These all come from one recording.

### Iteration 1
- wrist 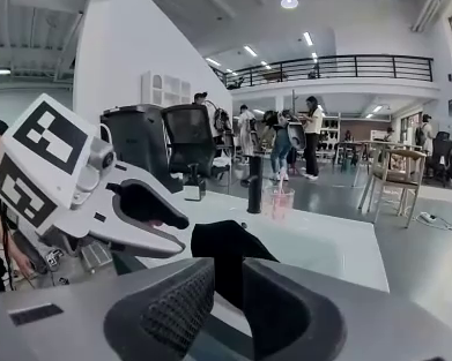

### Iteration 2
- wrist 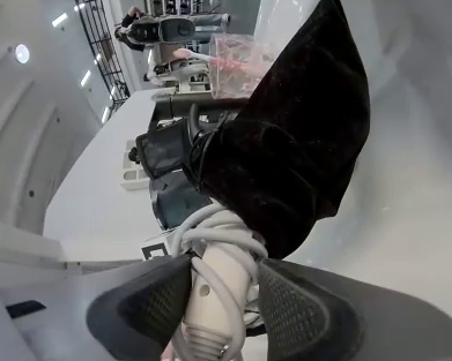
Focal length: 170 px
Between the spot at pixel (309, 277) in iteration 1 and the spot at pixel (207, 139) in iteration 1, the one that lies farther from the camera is the spot at pixel (207, 139) in iteration 1.
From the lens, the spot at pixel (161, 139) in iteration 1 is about 1.70 m away.
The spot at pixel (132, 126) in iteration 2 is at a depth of 3.54 m.
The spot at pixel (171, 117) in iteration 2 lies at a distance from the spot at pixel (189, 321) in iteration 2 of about 0.27 m.
